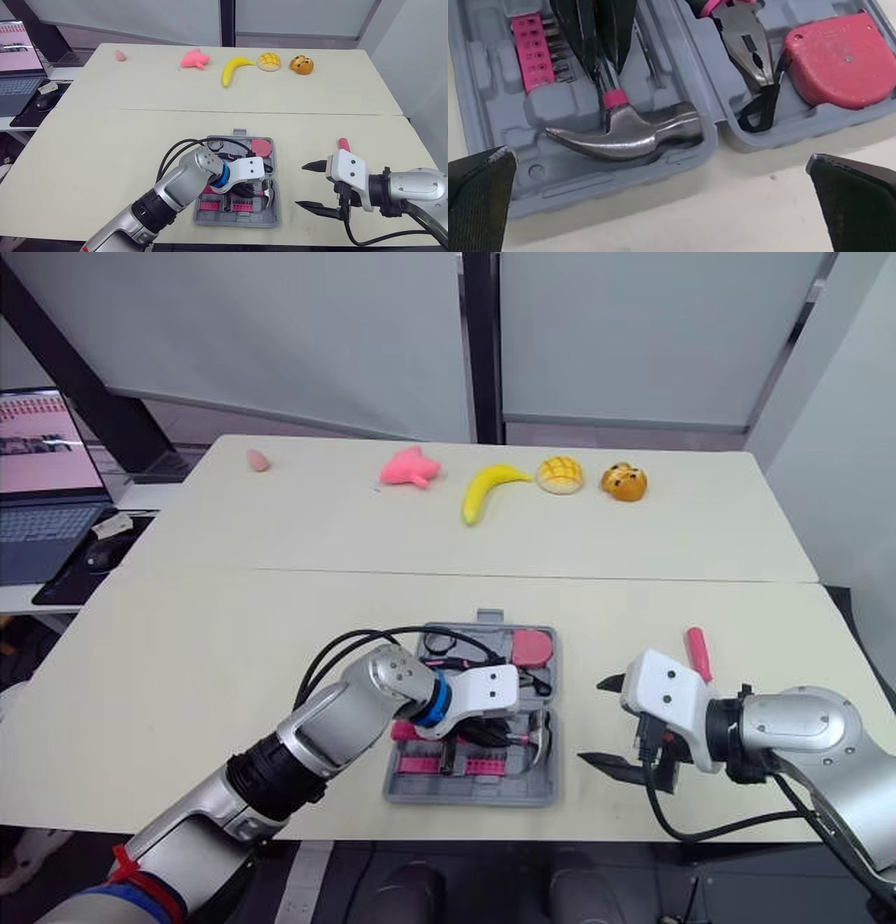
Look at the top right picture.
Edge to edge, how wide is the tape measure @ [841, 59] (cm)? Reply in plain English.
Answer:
roughly 6 centimeters
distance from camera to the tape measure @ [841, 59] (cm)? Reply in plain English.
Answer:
Somewhere near 24 centimeters.
